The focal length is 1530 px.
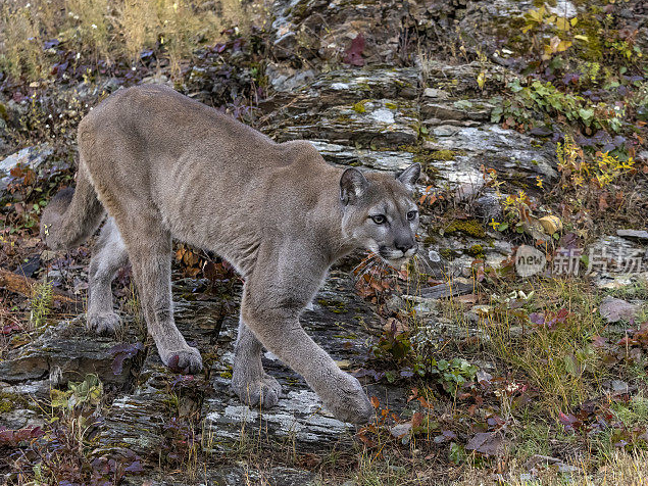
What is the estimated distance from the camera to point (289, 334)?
1119cm

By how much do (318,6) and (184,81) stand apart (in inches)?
73.1

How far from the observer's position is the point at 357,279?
45.8ft

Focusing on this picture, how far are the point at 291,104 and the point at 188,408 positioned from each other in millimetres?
5810

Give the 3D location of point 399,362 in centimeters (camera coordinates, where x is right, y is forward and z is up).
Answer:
(61, 1225, -96)

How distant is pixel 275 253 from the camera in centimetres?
1162

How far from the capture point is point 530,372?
12096 millimetres

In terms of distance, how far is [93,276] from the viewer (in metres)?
13.5

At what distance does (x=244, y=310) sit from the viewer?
11.5 metres

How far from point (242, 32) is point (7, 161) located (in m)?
3.59

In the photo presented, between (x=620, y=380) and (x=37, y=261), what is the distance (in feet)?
20.7

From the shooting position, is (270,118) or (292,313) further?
(270,118)

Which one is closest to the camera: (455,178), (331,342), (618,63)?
(331,342)

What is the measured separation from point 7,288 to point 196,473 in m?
4.86

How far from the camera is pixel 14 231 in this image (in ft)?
53.1

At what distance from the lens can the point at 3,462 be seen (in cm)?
1086

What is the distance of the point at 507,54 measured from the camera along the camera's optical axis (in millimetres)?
17747

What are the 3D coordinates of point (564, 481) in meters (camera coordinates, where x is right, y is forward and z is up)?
(1.46, 9.25, -1.44)

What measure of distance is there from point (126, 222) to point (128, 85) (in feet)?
19.7

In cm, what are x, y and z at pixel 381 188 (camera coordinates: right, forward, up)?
(43, 1146, 41)

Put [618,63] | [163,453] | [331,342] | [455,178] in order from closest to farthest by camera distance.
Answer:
[163,453], [331,342], [455,178], [618,63]

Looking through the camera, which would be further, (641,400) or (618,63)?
(618,63)

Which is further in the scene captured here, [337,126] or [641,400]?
[337,126]
